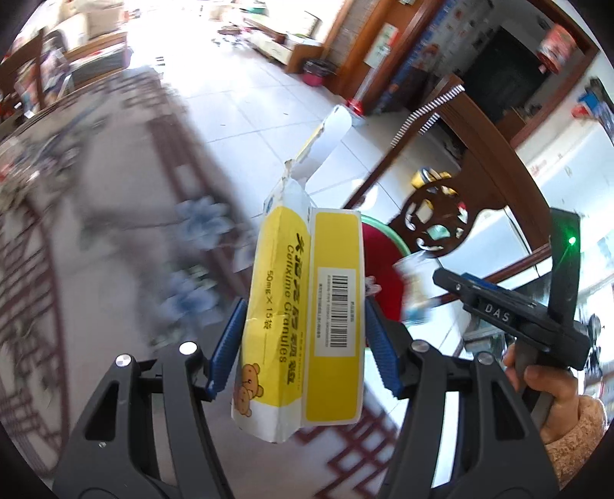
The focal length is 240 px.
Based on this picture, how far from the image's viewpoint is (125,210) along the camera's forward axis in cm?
20.9

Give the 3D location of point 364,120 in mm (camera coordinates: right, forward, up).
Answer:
(521, 1843, 1058)

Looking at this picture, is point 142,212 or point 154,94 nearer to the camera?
point 142,212

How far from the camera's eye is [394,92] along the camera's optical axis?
6.198 feet

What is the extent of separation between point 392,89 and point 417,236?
2018mm

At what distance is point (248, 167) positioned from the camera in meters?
1.267

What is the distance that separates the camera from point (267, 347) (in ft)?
0.270

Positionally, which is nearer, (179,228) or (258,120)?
(179,228)

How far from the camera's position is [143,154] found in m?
0.246

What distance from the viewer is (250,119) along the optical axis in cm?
147.5

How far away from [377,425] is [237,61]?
2828mm

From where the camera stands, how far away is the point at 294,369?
3.42 inches

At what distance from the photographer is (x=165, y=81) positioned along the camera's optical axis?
0.330m

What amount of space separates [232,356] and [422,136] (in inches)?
114.82

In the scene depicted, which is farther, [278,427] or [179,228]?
[179,228]

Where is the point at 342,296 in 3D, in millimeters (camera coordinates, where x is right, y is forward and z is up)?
(18, 112, -27)

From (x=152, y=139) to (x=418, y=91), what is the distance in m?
2.943

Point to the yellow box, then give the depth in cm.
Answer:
[307, 315], 10.6 cm
